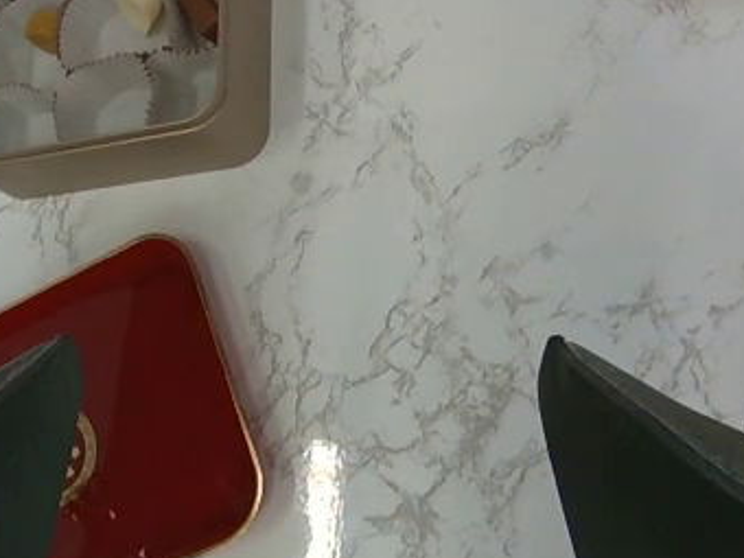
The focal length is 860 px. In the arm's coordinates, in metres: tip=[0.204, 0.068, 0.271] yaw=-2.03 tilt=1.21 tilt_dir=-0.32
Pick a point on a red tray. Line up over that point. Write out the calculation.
Red tray: pixel (160, 486)
Going straight down, the gripper lands at: (521, 460)
Offset right in the image ≈ -0.182 m
Offset up in the image ≈ -0.006 m
Image right, in the arm's axes = (cos(yaw), sin(yaw)) = (cos(-2.03), sin(-2.03)) = (-0.443, -0.896)
Image up, in the arm's axes = (-sin(yaw), cos(yaw)) = (0.896, -0.443)
Move = offset right × image right + offset up × image up = -0.182 × (-0.443, -0.896) + (-0.006) × (0.896, -0.443) = (0.075, 0.166) m
New position = tip + move = (0.204, 0.068) + (0.075, 0.166) = (0.279, 0.234) m
Length of the move = √(0.075² + 0.166²) = 0.182 m
Already lined up (within 0.02 m)? 0.182 ≥ 0.02, so no
